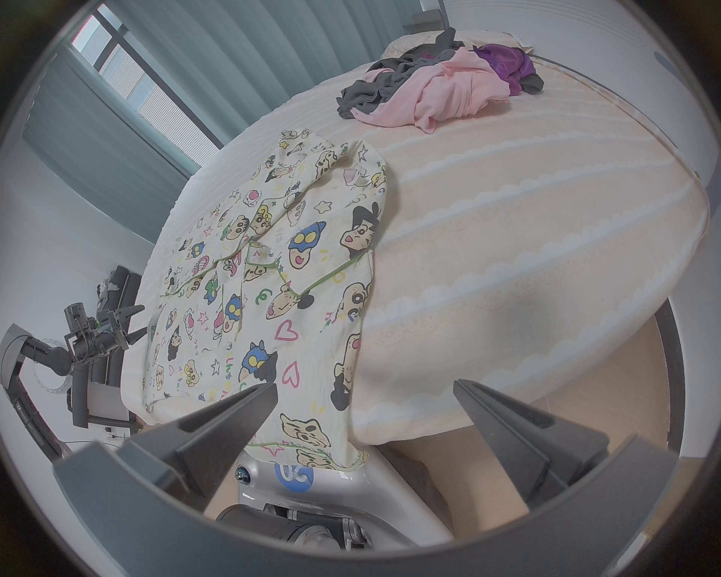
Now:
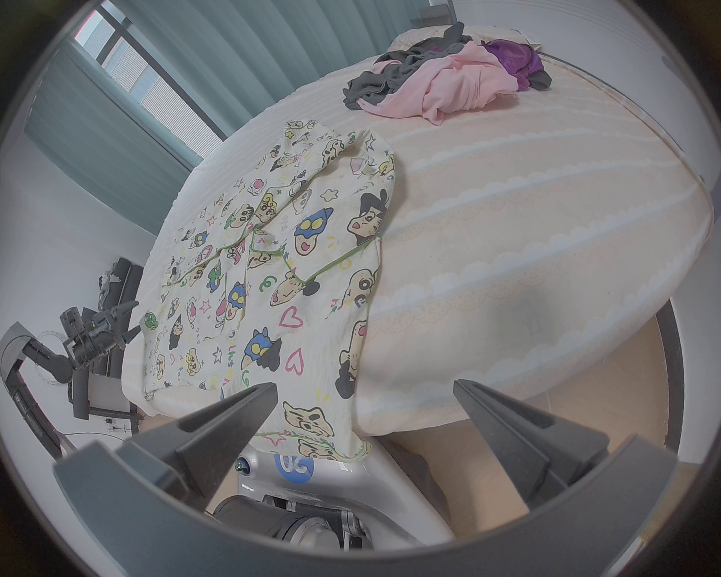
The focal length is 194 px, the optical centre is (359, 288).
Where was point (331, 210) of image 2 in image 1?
[324, 223]
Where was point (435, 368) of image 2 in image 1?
[428, 380]
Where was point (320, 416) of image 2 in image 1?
[316, 427]
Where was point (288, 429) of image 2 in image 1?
[286, 439]
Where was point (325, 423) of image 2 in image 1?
[321, 435]
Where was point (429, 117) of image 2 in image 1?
[421, 125]
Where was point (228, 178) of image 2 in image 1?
[224, 189]
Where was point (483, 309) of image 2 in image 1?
[474, 320]
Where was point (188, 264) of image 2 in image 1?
[185, 275]
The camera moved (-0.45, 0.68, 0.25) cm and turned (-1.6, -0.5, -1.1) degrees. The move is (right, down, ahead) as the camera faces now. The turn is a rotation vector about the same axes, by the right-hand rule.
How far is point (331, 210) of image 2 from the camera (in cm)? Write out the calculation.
Match in image 1: (324, 223)
Lens distortion: small
Corrected for the turn = (324, 223) rotated by (1.6, 0.5, 1.1) degrees = (327, 216)
Shift in y = 216 - 210 = 6 px, too small to triangulate
Depth by eye ≈ 18.1 cm
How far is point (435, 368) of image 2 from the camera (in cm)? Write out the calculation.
Match in image 1: (428, 380)
Lens distortion: too large to triangulate
Depth by eye ≈ 12.6 cm
